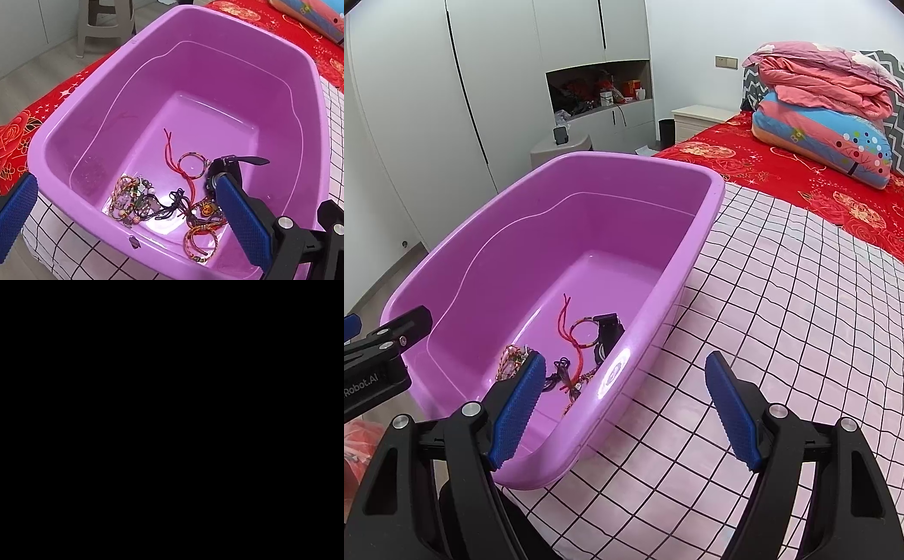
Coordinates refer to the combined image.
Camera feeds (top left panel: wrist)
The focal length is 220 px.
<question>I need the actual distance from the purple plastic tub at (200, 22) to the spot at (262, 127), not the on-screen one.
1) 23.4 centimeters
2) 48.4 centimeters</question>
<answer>1)</answer>
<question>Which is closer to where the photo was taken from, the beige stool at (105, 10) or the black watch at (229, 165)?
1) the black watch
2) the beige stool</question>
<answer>1)</answer>
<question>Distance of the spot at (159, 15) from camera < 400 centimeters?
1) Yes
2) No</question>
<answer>1)</answer>
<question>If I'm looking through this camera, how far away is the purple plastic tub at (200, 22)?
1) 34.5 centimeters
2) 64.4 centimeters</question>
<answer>1)</answer>
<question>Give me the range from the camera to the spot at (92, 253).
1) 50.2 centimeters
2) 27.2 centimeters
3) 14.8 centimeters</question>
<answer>2)</answer>
